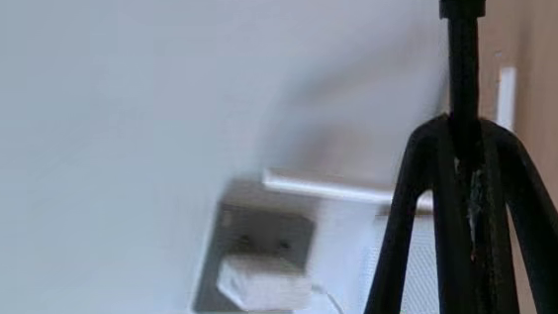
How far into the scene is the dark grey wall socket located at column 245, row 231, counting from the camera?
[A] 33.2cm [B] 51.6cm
B
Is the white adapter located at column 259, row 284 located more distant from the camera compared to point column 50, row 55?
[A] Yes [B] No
A
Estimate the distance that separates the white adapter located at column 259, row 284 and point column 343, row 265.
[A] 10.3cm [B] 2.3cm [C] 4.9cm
A
